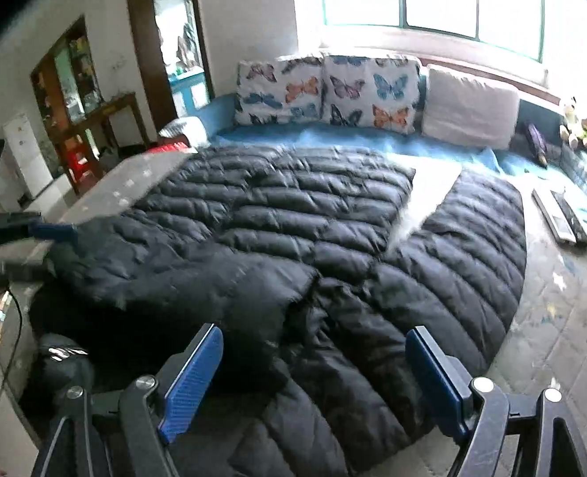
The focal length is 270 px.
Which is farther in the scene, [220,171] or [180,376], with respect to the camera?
[220,171]

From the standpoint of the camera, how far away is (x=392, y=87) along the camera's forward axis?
4.428ft

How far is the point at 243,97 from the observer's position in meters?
1.649

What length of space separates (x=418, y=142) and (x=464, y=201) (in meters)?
1.206

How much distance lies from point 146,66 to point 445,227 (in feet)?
9.195

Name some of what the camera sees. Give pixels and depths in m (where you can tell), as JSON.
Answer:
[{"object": "large black puffer jacket", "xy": [320, 230], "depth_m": 0.298}, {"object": "grey starred quilt", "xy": [577, 310]}, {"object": "blue bench", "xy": [400, 142], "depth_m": 1.307}, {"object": "white cushion", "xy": [466, 106], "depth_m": 1.217}]

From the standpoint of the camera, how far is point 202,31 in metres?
1.556

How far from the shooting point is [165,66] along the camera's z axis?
2.035 meters

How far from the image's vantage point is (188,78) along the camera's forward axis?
8.256 ft

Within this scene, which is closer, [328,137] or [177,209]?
[177,209]

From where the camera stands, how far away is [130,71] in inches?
74.62

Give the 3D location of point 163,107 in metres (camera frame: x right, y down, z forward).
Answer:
(-1.321, -1.320, 2.261)

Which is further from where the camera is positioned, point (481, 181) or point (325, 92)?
point (325, 92)

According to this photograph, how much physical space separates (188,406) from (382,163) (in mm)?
412

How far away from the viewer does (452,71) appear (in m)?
1.198

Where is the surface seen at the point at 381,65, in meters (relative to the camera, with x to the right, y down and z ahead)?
(0.502, -1.043, 1.313)

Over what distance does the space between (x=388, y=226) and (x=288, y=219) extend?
117 millimetres

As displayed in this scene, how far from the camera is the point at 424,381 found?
0.079 m
